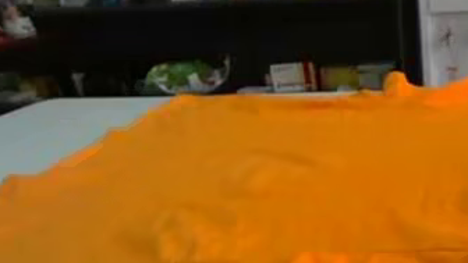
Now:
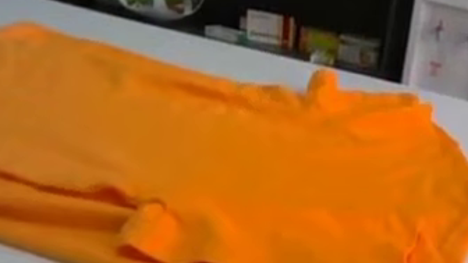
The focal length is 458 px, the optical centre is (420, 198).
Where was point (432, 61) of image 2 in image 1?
[448, 67]
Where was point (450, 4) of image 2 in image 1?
[453, 10]
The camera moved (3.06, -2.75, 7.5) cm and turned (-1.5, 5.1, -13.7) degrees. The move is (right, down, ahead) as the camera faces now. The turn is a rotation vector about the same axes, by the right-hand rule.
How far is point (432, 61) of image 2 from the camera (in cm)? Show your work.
Match in image 1: (448, 67)
Lens distortion: small
With the camera's turn undone = (448, 67) rotated by (1.5, -5.1, 13.7) degrees = (439, 60)
Parallax in x = 439 - 432 = 7 px, too small to triangulate
Estimated depth ≈ 150.1 cm
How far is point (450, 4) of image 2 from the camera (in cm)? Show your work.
Match in image 1: (453, 10)
Lens distortion: small
With the camera's turn undone = (453, 10) rotated by (1.5, -5.1, 13.7) degrees = (458, 6)
Parallax in x = 458 - 450 = 8 px, too small to triangulate
Estimated depth ≈ 138.0 cm
